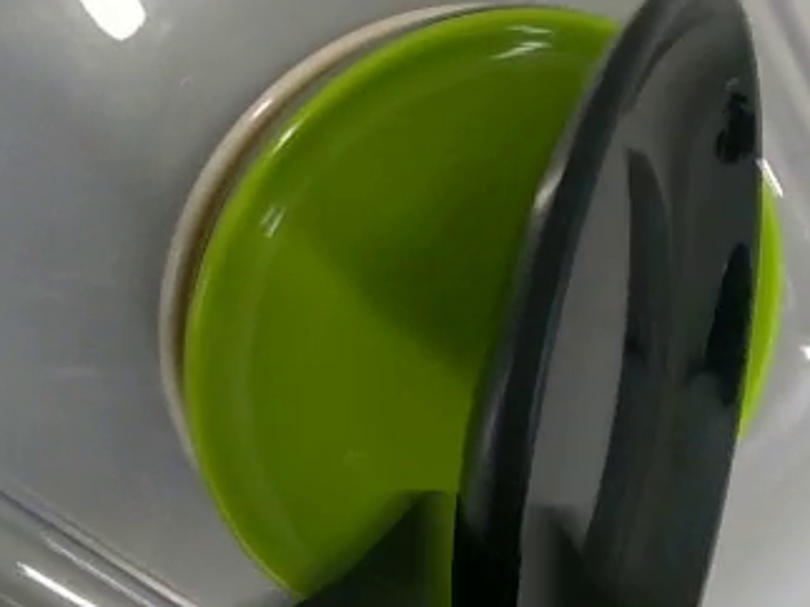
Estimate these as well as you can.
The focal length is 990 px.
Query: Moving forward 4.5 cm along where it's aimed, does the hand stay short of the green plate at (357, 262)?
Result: yes
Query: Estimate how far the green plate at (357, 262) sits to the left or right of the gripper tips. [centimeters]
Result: left 2.7 cm
